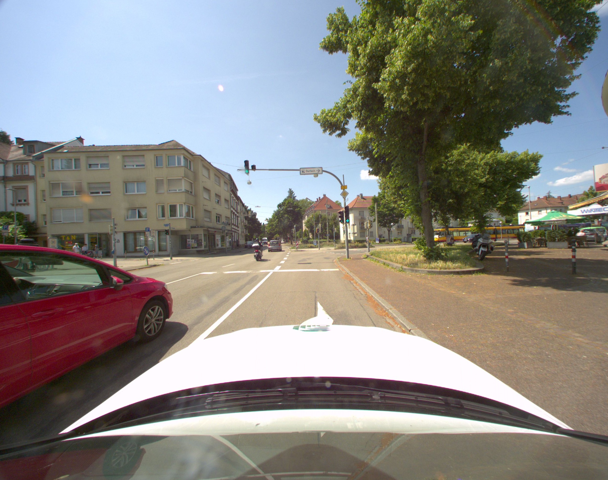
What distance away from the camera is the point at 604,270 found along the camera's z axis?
278 inches

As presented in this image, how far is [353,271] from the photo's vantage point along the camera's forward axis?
9.58 meters

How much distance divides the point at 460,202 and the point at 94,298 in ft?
56.9

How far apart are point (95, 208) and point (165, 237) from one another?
323 inches

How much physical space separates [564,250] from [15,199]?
5408 cm

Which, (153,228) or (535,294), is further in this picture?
(153,228)

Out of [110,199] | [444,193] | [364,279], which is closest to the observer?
[364,279]

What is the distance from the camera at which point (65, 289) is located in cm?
239

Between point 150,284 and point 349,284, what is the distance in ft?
17.4

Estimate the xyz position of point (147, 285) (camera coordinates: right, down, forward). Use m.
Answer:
(-2.50, 0.72, 3.55)

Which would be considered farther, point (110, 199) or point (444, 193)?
point (110, 199)

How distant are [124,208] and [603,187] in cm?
3923

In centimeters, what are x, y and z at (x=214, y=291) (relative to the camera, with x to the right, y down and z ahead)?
(-282, 158, 685)

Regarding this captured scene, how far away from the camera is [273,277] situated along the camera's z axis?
8780 millimetres

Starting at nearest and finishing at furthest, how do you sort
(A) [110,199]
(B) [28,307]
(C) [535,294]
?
1. (B) [28,307]
2. (C) [535,294]
3. (A) [110,199]

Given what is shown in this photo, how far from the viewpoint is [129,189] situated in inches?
1034

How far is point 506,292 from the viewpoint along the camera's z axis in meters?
5.01

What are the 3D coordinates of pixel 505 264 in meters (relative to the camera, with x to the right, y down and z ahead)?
(8.24, 1.06, 9.48)

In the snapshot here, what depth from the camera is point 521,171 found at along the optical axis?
77.9 ft

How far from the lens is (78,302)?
243cm

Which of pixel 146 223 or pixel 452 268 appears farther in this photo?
pixel 146 223

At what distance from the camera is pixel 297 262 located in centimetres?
1436

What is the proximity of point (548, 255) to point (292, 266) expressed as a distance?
13.6 meters
